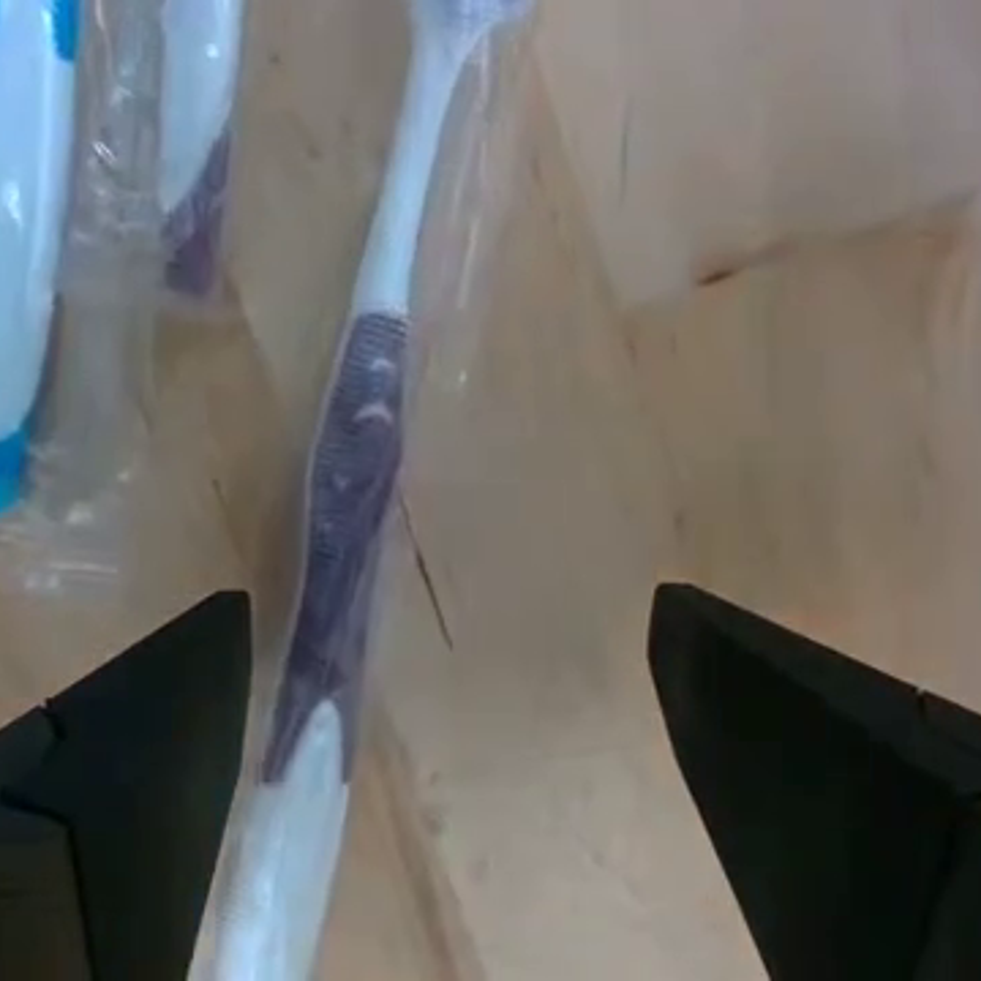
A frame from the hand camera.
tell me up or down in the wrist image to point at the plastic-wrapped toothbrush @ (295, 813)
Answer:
down
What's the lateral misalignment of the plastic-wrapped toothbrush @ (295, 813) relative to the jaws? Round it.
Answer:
left 2 centimeters
